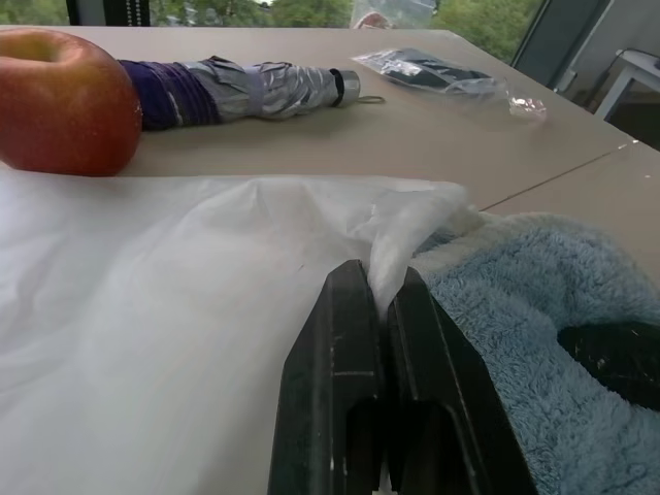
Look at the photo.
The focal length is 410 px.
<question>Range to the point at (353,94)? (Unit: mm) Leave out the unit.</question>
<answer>398</answer>
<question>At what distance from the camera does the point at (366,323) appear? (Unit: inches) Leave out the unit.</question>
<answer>2.7</answer>
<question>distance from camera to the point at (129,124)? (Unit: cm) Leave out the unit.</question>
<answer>23.5</answer>
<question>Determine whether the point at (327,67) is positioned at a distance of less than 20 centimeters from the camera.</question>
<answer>no</answer>
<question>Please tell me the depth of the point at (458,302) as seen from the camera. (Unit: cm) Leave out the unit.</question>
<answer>9.7</answer>
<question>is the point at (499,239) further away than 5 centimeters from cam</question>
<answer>yes</answer>
